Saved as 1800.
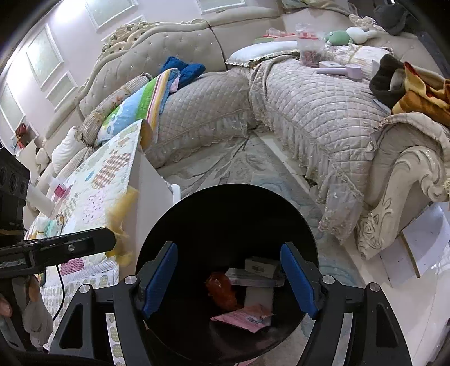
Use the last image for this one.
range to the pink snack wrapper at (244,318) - 253 mm.
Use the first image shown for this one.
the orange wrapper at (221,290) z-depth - 290 mm.
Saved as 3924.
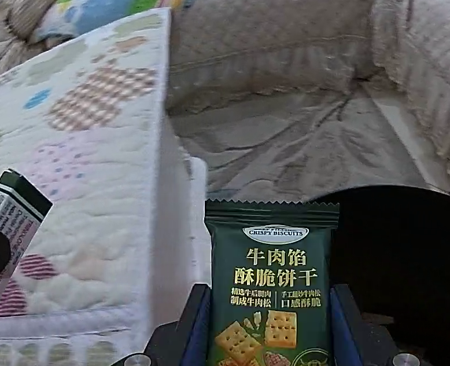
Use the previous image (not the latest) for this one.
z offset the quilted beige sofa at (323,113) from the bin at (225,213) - 184 mm.
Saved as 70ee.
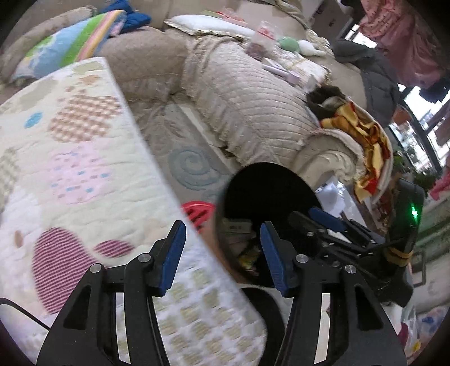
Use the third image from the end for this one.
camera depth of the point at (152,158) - 1060 mm.
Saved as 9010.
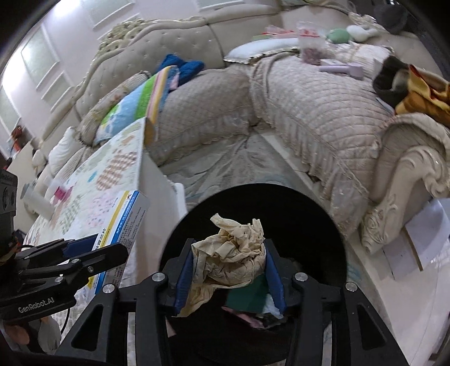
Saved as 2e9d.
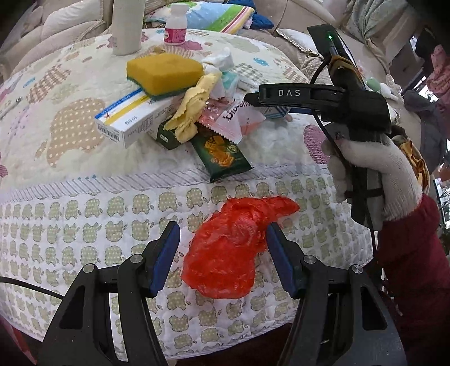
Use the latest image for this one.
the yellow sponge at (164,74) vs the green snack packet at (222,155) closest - The yellow sponge.
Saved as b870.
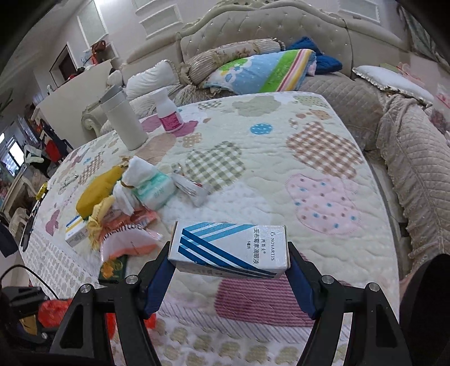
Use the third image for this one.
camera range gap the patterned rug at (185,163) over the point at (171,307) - 686 mm.
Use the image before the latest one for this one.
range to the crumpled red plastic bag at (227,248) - 117 mm.
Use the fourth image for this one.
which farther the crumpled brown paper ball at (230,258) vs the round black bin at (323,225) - The round black bin.
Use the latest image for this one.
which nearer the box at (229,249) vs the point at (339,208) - The box at (229,249).
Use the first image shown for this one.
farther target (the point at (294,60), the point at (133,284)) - The point at (294,60).
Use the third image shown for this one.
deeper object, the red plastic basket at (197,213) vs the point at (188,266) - The red plastic basket at (197,213).
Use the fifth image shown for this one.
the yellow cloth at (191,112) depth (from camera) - 153 mm.
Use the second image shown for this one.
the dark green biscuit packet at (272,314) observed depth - 108 mm.
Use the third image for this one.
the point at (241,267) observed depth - 194 mm.
